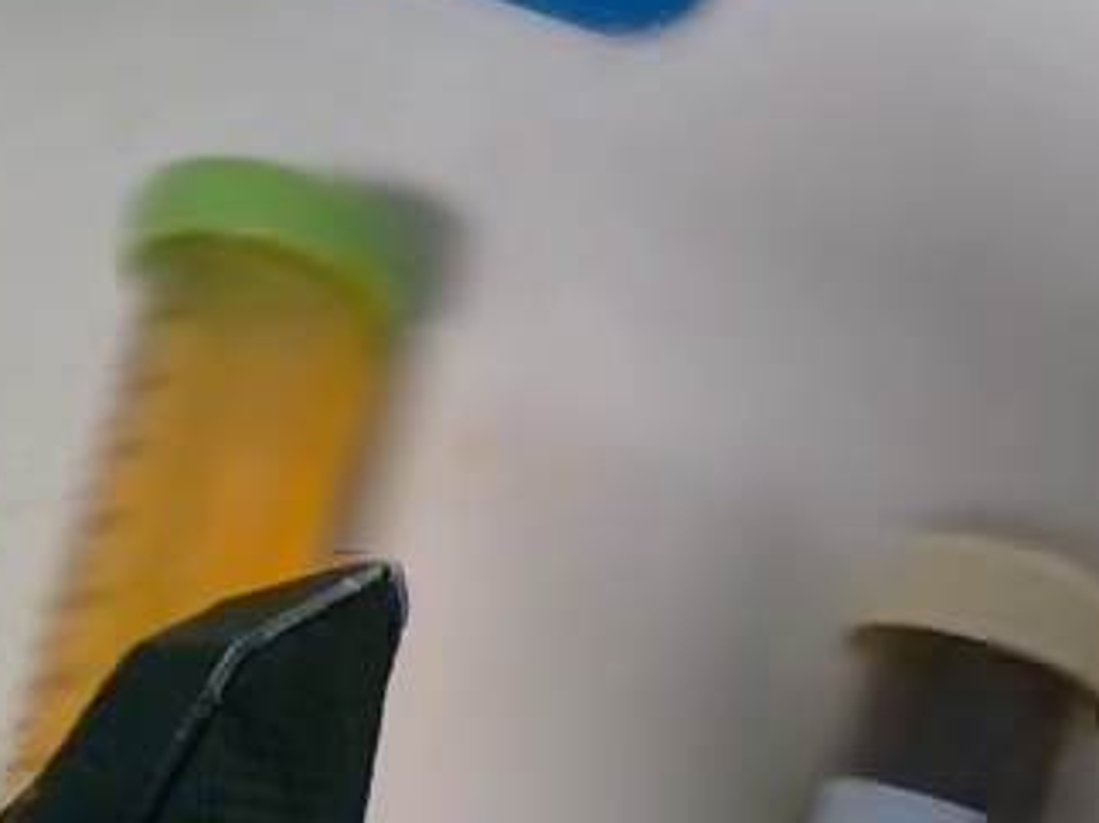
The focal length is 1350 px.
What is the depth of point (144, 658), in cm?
7.3
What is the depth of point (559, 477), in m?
0.178
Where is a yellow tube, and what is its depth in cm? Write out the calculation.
Location: (273, 270)
Edges: (95, 471), (334, 527)
Apparent span = √((334 - 95)² + (527 - 471)²) = 245 px
True span ≈ 2.8 cm
Depth = focal length × true span / apparent span = 1350 × 2.8 / 245 = 15.4 cm
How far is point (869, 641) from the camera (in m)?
0.160
